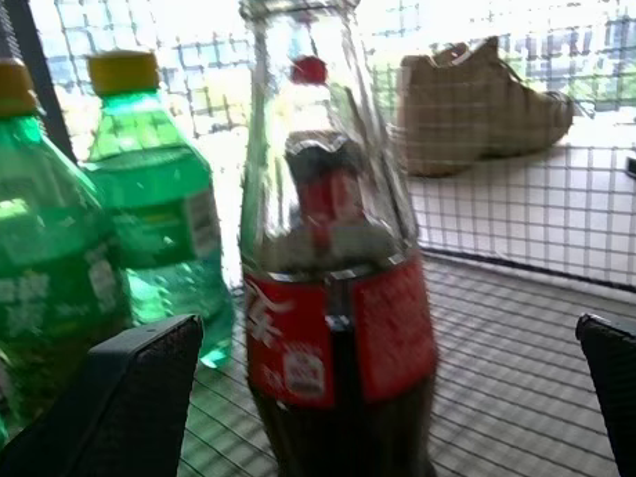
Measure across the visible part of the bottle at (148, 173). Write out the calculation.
Actual size ≈ 15.3 cm
Edge pixels: (108, 52), (213, 365)
Apparent size = √((213 - 108)² + (365 - 52)²) = 330 px
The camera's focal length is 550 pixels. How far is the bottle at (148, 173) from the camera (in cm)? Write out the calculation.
Distance from the camera = focal length × actual size / apparent size = 550 × 15.3 / 330 = 25.5 cm
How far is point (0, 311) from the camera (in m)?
0.193
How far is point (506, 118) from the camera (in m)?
0.612
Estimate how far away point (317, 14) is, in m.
0.133
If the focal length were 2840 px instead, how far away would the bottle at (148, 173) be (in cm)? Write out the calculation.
Distance from the camera = focal length × actual size / apparent size = 2840 × 15.3 / 330 = 131.7 cm
